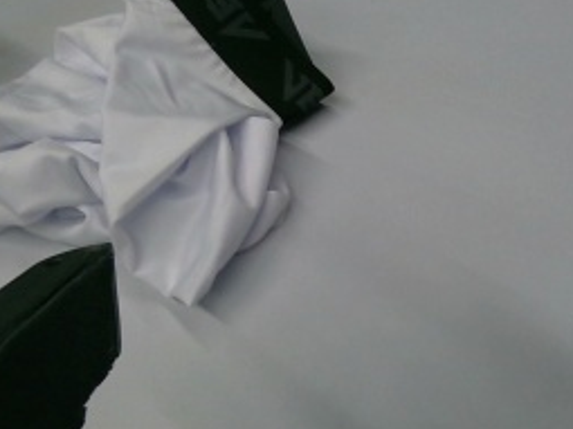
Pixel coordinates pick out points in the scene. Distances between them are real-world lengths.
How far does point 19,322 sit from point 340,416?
126 mm

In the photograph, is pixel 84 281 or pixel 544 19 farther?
pixel 544 19

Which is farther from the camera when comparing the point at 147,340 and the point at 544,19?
the point at 544,19

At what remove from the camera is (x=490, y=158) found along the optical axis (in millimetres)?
225

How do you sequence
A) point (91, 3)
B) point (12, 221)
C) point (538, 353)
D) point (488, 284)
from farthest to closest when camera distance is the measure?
point (91, 3) → point (12, 221) → point (488, 284) → point (538, 353)

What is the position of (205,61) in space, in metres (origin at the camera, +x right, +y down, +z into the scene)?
(-0.043, -0.081, 0.263)

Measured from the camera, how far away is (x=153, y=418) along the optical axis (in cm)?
18.0

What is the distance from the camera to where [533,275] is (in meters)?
0.181

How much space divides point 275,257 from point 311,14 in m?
0.212

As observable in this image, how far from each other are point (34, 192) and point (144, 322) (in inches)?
3.11

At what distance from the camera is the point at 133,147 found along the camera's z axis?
0.219m

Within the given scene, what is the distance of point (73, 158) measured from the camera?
0.728 ft

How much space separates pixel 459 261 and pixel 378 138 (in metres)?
0.085

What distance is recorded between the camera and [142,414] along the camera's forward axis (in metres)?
0.182

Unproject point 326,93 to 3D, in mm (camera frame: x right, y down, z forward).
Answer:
(22, -66, 265)

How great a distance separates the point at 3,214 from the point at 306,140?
15.4cm

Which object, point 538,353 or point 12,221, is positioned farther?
point 12,221

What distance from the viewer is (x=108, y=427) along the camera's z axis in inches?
7.15

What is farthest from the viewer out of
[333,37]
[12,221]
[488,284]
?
[333,37]

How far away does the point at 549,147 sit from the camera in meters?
0.221

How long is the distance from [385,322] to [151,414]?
0.308ft

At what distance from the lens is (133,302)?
21.7 centimetres

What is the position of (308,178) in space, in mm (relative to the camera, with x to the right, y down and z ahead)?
(11, -18, 243)
